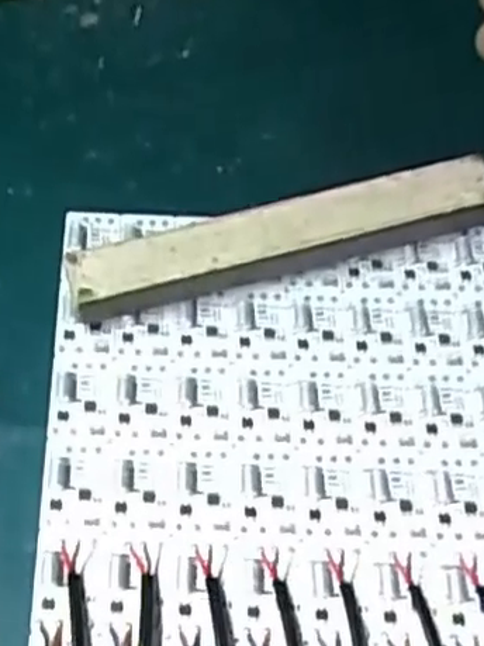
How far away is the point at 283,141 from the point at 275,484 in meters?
0.211

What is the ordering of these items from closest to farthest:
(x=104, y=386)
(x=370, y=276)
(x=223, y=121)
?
(x=104, y=386)
(x=370, y=276)
(x=223, y=121)

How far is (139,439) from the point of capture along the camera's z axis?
0.351 metres

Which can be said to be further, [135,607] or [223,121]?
[223,121]

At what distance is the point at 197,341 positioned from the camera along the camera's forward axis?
38.1 cm

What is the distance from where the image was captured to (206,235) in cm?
38.3

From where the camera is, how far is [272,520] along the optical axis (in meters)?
0.338

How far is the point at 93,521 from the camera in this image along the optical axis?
1.073 feet

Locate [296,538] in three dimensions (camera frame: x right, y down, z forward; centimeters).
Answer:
(2.1, 8.4, 33.5)

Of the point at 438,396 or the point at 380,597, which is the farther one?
the point at 438,396

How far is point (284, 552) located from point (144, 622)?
62 mm

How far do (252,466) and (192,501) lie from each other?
0.029 metres

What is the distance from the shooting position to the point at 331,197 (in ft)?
1.319

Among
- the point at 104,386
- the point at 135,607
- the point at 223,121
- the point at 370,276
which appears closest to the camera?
the point at 135,607

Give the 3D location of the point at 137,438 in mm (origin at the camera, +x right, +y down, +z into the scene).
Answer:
(-43, 48, 352)

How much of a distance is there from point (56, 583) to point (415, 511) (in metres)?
0.144

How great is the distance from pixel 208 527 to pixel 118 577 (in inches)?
1.62

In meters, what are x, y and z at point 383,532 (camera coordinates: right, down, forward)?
(0.055, 0.083, 0.341)

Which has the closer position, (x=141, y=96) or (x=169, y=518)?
(x=169, y=518)

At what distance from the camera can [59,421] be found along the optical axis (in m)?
0.351

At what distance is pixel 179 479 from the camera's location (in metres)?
0.342

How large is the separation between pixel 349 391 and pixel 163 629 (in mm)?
130

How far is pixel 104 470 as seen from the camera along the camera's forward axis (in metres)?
0.341
